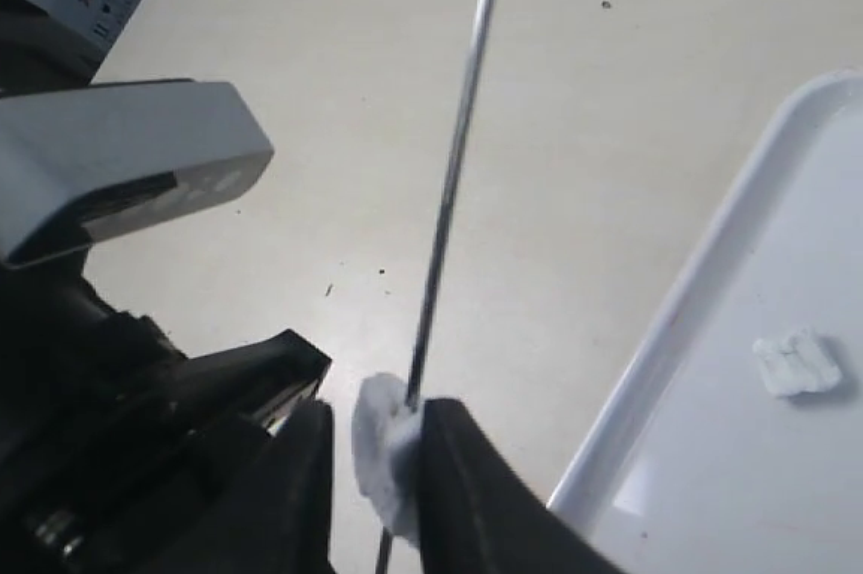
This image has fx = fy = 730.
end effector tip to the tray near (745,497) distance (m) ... 0.224
